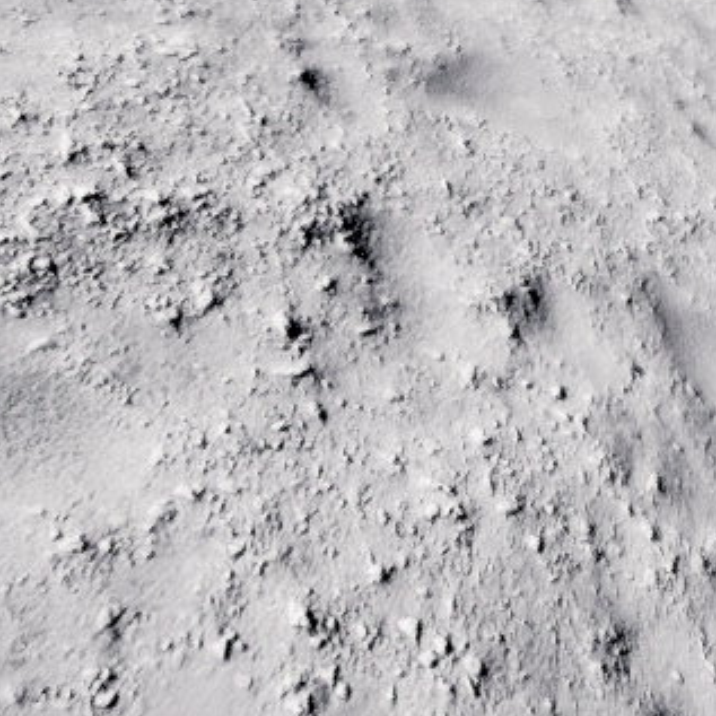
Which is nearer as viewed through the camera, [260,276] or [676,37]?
[260,276]

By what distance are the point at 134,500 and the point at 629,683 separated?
2.08m

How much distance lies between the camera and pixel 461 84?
5.57 m

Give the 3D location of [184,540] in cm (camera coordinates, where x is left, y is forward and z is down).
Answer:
(59, 262, 64)

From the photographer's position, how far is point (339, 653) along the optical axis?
2545 mm

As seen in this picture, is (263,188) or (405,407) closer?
(405,407)

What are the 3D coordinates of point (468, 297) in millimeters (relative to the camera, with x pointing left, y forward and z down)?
(-635, 3997, -339)

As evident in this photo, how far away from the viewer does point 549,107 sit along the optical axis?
593 centimetres

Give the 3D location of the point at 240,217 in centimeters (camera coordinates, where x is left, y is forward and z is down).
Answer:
(56, 374, -70)

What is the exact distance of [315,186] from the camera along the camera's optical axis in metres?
4.11

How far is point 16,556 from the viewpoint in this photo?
7.93 feet

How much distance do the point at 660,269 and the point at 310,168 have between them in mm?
2612

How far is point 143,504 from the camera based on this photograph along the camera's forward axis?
2.65 metres

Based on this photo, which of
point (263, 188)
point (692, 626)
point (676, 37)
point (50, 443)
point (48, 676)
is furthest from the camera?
point (676, 37)

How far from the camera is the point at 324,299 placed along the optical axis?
11.8 ft

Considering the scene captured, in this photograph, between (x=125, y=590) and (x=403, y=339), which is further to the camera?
(x=403, y=339)

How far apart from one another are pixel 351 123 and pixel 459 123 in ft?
3.15

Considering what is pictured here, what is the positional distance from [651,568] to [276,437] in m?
1.86

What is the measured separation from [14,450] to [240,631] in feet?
3.23

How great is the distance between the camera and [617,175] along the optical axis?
563 centimetres

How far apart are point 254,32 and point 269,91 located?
644 mm

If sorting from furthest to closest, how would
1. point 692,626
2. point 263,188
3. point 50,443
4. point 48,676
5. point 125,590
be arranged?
point 263,188 → point 692,626 → point 50,443 → point 125,590 → point 48,676

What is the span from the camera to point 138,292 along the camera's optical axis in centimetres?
323
